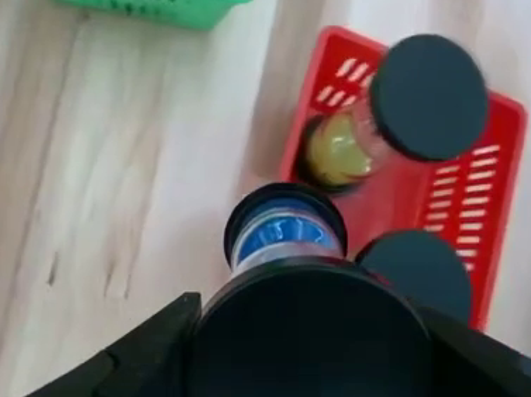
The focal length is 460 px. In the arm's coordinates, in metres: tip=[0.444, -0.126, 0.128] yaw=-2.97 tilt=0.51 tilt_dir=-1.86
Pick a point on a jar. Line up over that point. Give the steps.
Jar: pixel (309, 382)
Where the gripper would land: (298, 314)
Offset right in the picture: about -0.007 m, ignoring height (the point only appears right of the landing spot because of the viewpoint)
Offset up in the picture: about -0.010 m
Picture right, in the arm's axes = (cos(yaw), sin(yaw)) = (cos(-2.97), sin(-2.97)) = (-0.985, -0.171)
Picture up, in the arm's axes = (-sin(yaw), cos(yaw)) = (0.171, -0.985)
Move = offset right * picture right + offset up * picture up = -0.007 * (-0.985, -0.171) + (-0.010) * (0.171, -0.985) = (0.005, 0.011) m
Target = tip + move = (0.444, -0.126) + (0.005, 0.011) = (0.449, -0.115) m
Length of the move = sqrt(0.005^2 + 0.011^2) = 0.012 m
Lined up already (within 0.02 m)? 0.012 < 0.02, so yes
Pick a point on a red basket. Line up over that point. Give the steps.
Red basket: pixel (493, 165)
Where the gripper would land: (298, 314)
Offset right in the picture: about 0.135 m
Offset up in the picture: about 0.066 m
Picture right, in the arm's axes = (cos(yaw), sin(yaw)) = (cos(-2.97), sin(-2.97)) = (-0.985, -0.171)
Picture up, in the arm's axes = (-sin(yaw), cos(yaw)) = (0.171, -0.985)
Move = offset right * picture right + offset up * picture up = 0.135 * (-0.985, -0.171) + 0.066 * (0.171, -0.985) = (-0.122, -0.088) m
Target = tip + move = (0.444, -0.126) + (-0.122, -0.088) = (0.322, -0.214) m
Length of the move = sqrt((-0.122)^2 + (-0.088)^2) = 0.150 m
Lined up already (within 0.02 m)? 0.150 >= 0.02, so no
